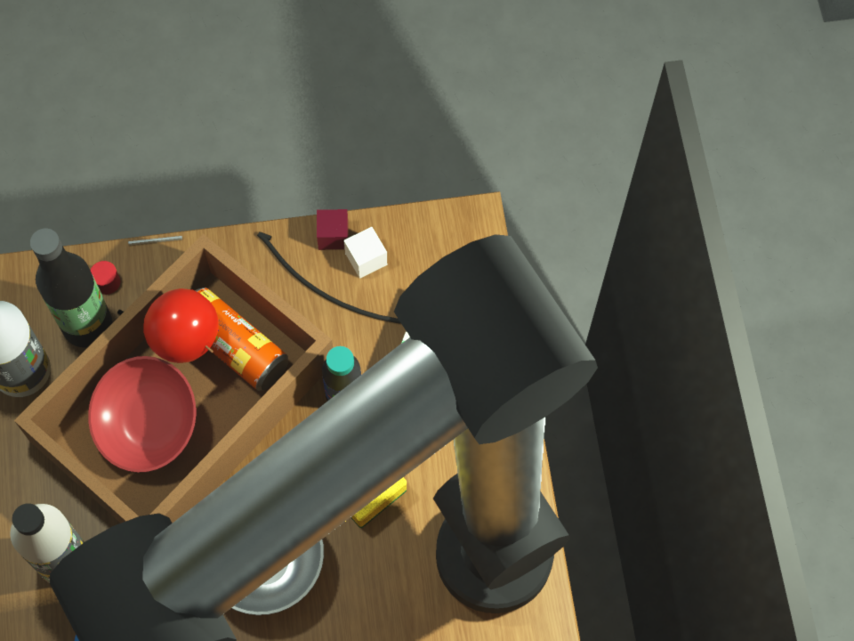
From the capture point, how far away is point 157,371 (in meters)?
1.796

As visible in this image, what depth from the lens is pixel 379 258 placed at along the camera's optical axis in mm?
1867

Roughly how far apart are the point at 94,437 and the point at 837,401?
1281 millimetres

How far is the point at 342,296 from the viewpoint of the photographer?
188.0 centimetres

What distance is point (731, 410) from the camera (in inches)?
63.91

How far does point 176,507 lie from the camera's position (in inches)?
67.54

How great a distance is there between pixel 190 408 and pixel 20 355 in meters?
0.194

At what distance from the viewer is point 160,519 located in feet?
3.835

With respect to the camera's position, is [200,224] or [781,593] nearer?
[781,593]

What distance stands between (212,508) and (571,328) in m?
0.285

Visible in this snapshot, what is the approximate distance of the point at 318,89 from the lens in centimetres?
274.7

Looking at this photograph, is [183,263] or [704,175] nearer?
[704,175]

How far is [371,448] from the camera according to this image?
3.541 feet

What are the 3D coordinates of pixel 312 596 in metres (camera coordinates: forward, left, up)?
(1.745, 0.126, -0.305)

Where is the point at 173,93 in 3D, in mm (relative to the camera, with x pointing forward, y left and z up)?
(2742, 439, 394)

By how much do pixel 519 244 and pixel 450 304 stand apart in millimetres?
1595

